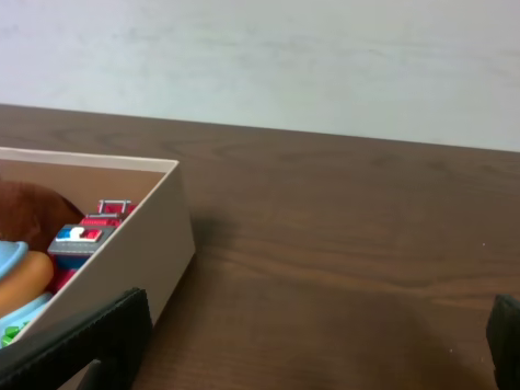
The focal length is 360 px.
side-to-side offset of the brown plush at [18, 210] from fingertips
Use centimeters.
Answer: 22.3 centimeters left
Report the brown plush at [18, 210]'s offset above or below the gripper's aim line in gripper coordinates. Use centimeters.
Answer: 5.2 centimeters down
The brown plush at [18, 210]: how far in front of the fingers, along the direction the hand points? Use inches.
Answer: roughly 6.3 inches
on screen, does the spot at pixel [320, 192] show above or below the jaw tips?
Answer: above
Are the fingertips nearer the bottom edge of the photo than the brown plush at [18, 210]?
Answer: yes
